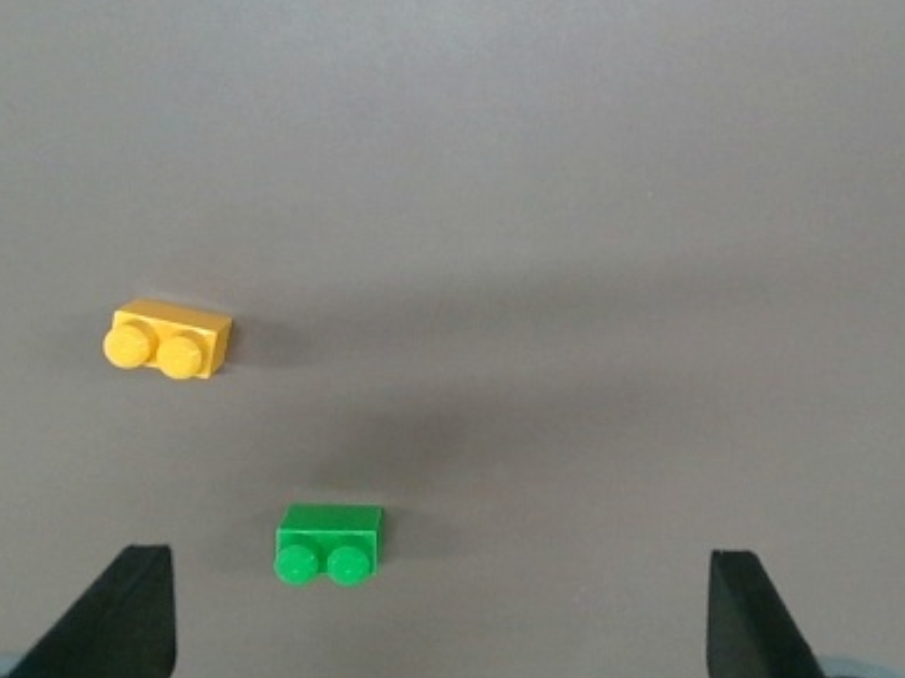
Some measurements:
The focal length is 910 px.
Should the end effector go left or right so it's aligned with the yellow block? Left
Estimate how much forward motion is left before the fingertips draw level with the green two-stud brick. ~39.1 centimeters
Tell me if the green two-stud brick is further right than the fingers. No
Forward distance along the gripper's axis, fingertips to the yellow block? ~37.1 centimeters
